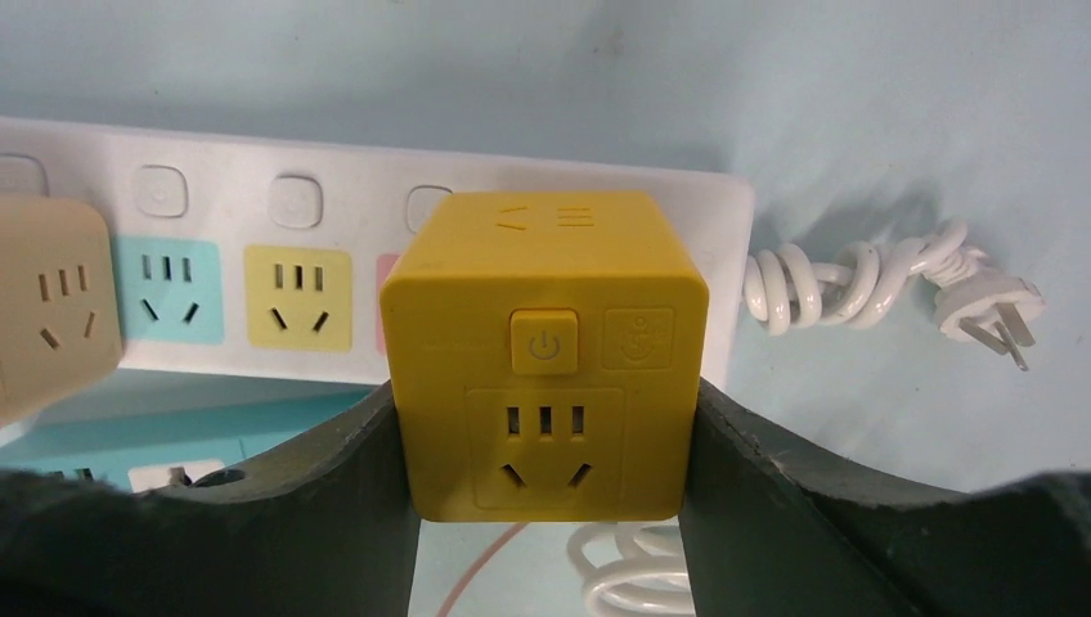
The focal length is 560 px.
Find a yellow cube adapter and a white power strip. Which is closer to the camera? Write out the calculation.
Yellow cube adapter: at (543, 301), depth ≈ 9.5 cm
White power strip: at (233, 193), depth ≈ 16.6 cm
Compare the depths: 9.5 < 16.6
Closer: yellow cube adapter
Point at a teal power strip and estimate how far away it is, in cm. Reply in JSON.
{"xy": [100, 449], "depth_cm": 18.9}
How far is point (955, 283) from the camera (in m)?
0.211
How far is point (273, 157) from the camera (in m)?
0.164
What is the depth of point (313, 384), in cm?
20.5
